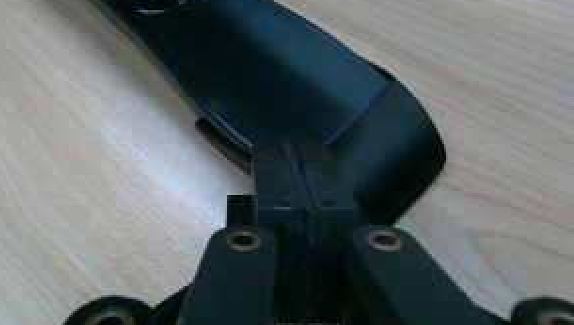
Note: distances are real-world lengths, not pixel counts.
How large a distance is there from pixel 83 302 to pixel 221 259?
73mm

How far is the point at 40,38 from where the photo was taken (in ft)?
0.525

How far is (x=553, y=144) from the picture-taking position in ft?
0.434

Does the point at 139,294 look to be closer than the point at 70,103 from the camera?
Yes

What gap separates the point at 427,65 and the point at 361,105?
0.053 metres

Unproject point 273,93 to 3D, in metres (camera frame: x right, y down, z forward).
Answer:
(-0.004, -0.018, 0.114)

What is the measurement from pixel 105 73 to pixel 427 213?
4.65 inches

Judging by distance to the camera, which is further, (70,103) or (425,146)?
(70,103)

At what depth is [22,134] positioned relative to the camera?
14.0cm

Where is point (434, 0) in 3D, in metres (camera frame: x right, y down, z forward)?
(0.054, -0.060, 0.161)

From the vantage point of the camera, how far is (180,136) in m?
0.137

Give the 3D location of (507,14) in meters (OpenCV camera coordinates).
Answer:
(0.078, -0.053, 0.156)

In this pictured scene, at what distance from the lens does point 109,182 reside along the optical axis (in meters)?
0.131

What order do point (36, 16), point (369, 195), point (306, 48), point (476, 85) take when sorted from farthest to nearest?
point (36, 16) > point (476, 85) > point (306, 48) > point (369, 195)

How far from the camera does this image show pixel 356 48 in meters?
0.152

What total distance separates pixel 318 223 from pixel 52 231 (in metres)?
0.091

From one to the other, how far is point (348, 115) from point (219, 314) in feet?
0.211

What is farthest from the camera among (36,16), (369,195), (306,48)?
(36,16)

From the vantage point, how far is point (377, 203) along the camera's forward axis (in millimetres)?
101

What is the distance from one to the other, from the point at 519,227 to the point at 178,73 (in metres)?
0.110

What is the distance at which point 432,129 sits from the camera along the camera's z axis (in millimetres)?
127

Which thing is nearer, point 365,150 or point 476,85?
point 365,150

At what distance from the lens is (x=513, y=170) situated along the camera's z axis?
129mm
